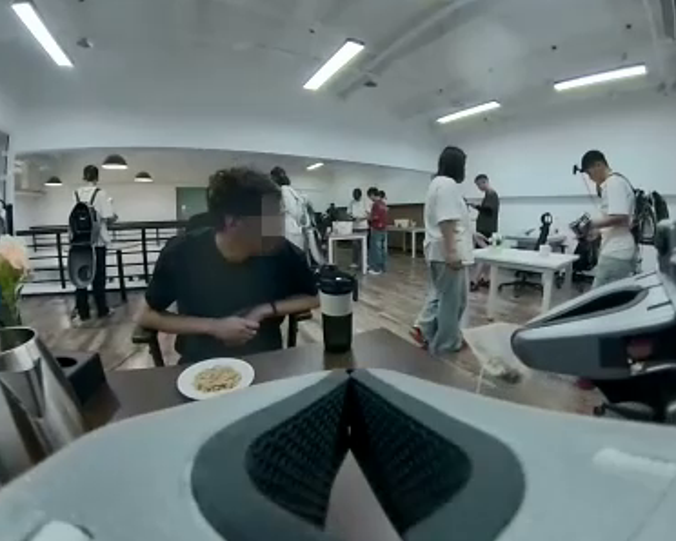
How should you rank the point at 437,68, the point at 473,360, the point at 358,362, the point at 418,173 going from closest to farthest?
the point at 358,362, the point at 473,360, the point at 437,68, the point at 418,173

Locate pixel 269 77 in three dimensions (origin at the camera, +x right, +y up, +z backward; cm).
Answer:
(-119.7, 323.2, -390.8)

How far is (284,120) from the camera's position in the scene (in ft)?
13.963

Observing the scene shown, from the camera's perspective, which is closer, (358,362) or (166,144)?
(358,362)

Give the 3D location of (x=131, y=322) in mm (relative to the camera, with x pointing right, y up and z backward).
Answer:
(-2246, -610, -2642)

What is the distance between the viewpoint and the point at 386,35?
2.902 metres

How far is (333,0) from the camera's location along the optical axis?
2342 millimetres

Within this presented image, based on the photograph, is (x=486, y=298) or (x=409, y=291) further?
(x=409, y=291)

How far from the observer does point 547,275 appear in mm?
1701

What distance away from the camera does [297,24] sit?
277.1cm

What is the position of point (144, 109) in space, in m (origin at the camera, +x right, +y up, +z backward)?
(-2.923, 2.299, -3.207)

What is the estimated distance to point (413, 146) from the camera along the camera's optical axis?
5.606m

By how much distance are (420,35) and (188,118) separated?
3604 mm

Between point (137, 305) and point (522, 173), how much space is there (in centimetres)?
668.8

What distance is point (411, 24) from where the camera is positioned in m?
2.621

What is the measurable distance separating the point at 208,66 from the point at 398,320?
4642 millimetres

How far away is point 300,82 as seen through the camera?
416.1 centimetres

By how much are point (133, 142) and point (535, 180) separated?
6837 mm

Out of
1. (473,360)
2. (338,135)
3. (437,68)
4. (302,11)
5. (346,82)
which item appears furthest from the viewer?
(338,135)

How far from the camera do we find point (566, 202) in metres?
3.891

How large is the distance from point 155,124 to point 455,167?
13.703 ft

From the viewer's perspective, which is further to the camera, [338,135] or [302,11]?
[338,135]

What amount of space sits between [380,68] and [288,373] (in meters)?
4.628
